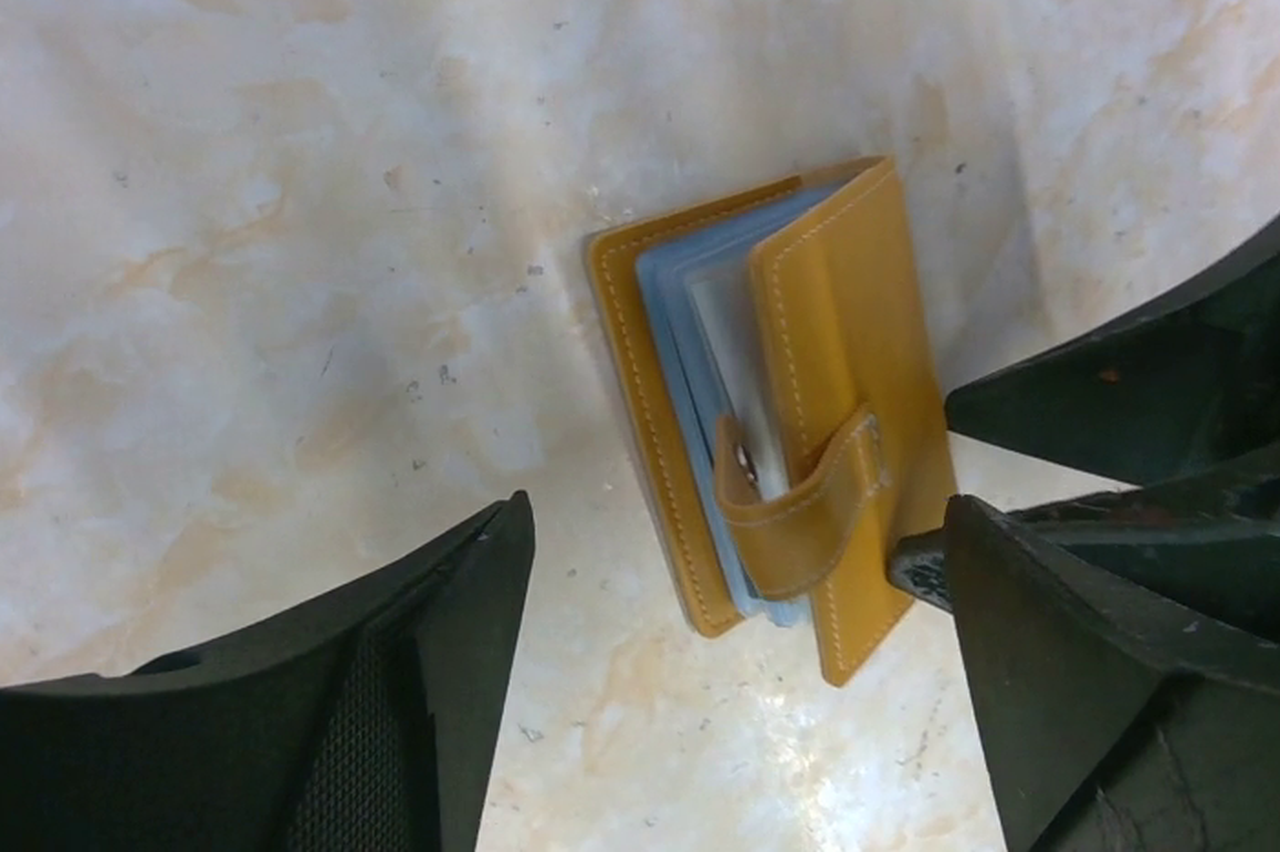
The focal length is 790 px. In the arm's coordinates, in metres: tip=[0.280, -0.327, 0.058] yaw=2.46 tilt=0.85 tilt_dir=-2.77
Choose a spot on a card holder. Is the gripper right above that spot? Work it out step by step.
Card holder: at (833, 269)
Spot straight below the gripper: (736, 516)
Offset right in the image ≈ 0.024 m
Offset up in the image ≈ 0.047 m
Image right, in the arm's axes = (cos(yaw), sin(yaw)) = (cos(2.46), sin(2.46)) = (-0.777, 0.630)
Image up, in the arm's axes = (-sin(yaw), cos(yaw)) = (-0.630, -0.777)
Move = offset right * image right + offset up * image up = 0.024 * (-0.777, 0.630) + 0.047 * (-0.630, -0.777) = (-0.048, -0.021) m
Target = tip + move = (0.280, -0.327) + (-0.048, -0.021) = (0.232, -0.348) m
Length of the move = sqrt((-0.048)^2 + (-0.021)^2) = 0.052 m
Lined up (within 0.02 m)? 0.052 >= 0.02, so no
